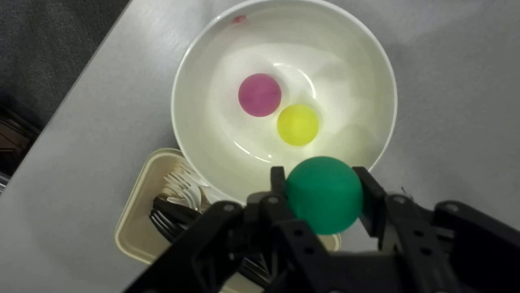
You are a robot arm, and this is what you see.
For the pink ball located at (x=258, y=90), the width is 4 centimeters.
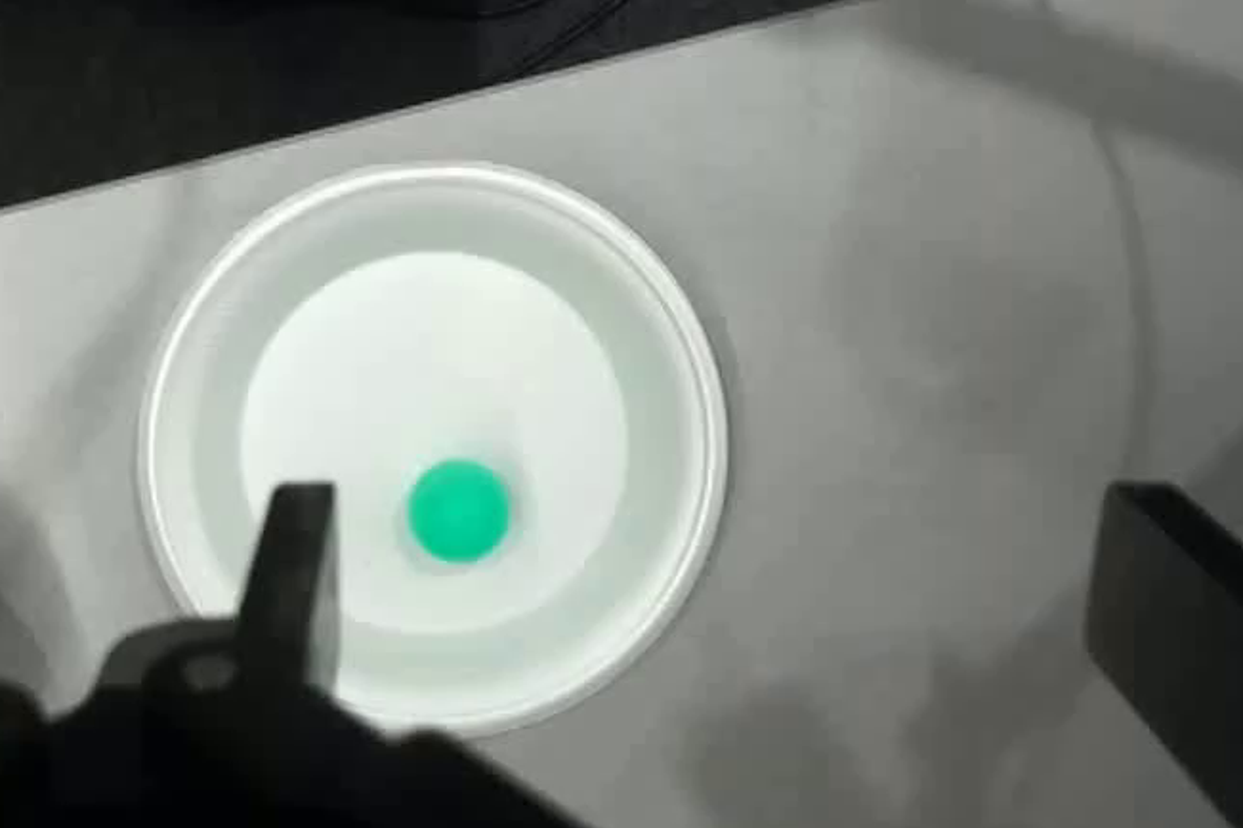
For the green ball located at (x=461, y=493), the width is 4 centimeters.
